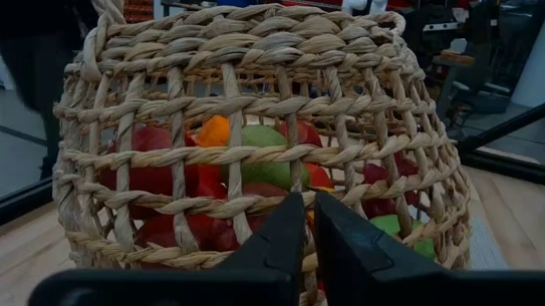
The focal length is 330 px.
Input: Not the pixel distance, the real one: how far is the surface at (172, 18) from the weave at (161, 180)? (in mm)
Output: roughly 92 millimeters
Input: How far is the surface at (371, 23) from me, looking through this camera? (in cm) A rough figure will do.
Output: I'd say 19 centimeters.
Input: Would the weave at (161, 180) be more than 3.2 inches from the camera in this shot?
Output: Yes.
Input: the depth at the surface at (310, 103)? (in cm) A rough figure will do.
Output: Roughly 17 centimeters from the viewpoint.
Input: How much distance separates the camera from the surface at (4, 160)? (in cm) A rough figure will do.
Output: The surface at (4, 160) sits about 217 centimeters away.
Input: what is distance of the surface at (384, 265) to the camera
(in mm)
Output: It's roughly 60 millimeters from the lens.
